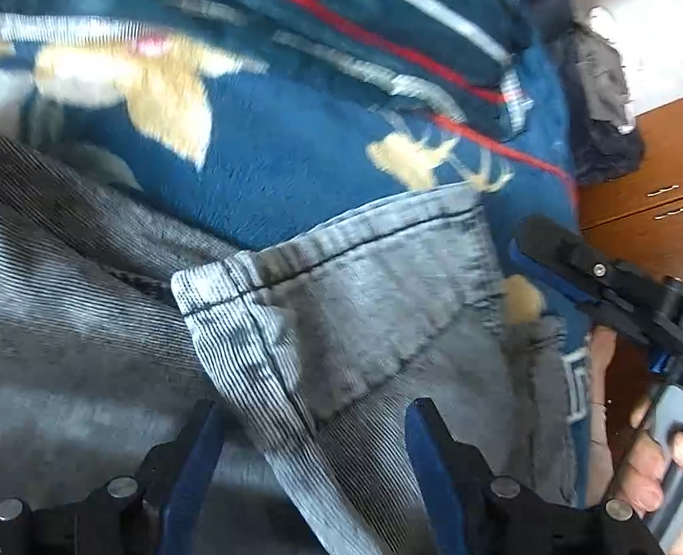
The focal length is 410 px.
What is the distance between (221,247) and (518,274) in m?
0.215

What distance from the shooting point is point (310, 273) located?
147 mm

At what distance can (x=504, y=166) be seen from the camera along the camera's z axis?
298mm

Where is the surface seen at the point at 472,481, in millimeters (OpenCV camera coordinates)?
(30, 44, 79)

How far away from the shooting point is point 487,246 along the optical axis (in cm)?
20.5

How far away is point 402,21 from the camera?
21.3 centimetres

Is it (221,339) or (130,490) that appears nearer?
(130,490)

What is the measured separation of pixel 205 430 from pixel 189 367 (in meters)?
0.030

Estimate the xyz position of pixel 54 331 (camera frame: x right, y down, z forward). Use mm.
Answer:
(-84, 15, 97)

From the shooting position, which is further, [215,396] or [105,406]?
[215,396]

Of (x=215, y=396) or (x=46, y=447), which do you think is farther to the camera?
(x=215, y=396)

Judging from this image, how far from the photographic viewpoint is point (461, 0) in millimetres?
216

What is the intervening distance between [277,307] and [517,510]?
3.68 inches

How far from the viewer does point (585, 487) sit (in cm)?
35.8

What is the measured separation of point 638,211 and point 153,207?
1484 millimetres

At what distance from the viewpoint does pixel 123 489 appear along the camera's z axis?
6.6 centimetres

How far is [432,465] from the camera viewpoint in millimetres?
94
